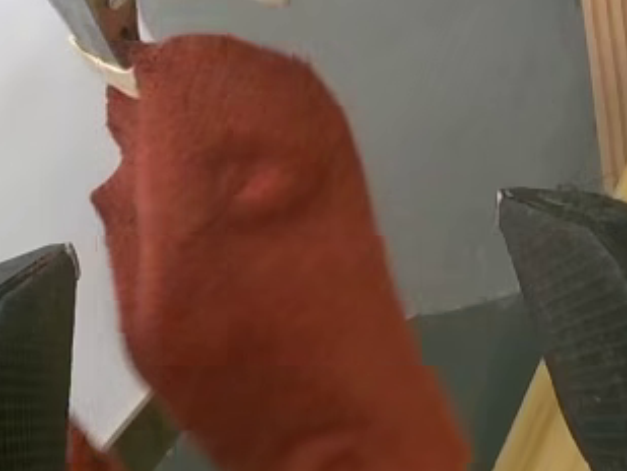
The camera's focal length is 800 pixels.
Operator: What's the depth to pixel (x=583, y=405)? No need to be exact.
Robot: 9 cm
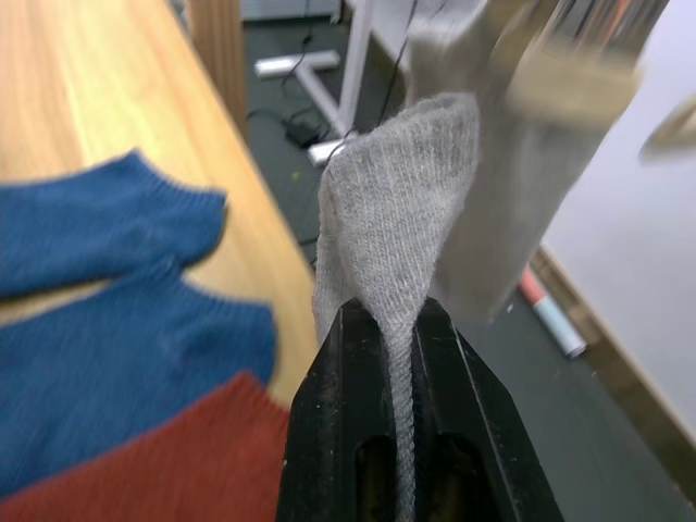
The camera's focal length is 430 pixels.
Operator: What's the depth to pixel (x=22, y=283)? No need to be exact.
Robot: 21 cm
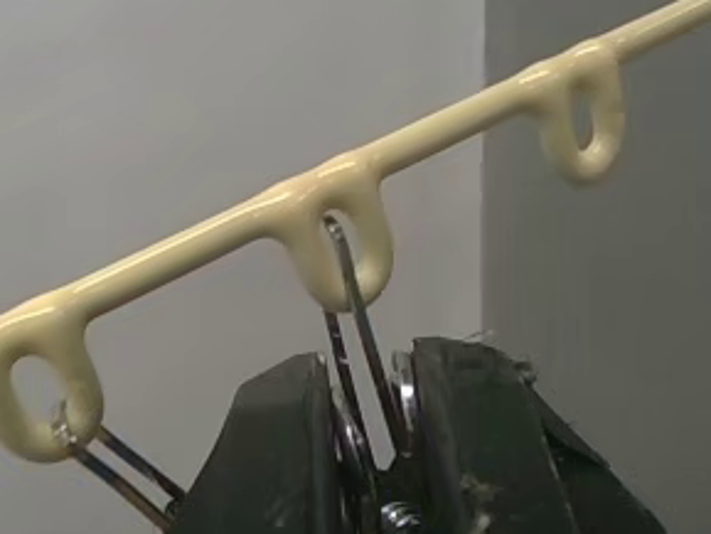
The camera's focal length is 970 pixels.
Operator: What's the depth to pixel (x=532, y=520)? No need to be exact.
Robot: 7 cm
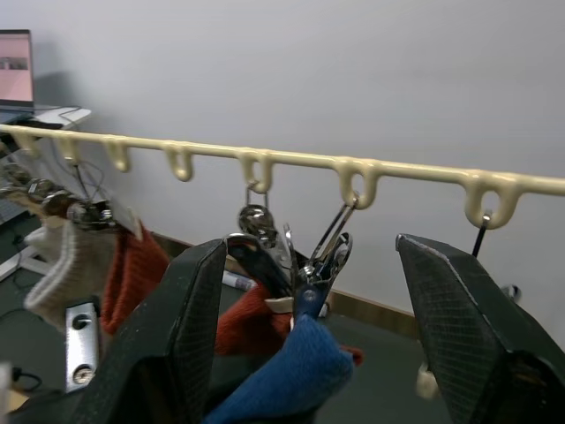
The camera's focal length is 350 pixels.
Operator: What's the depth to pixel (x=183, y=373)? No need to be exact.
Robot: 6 cm
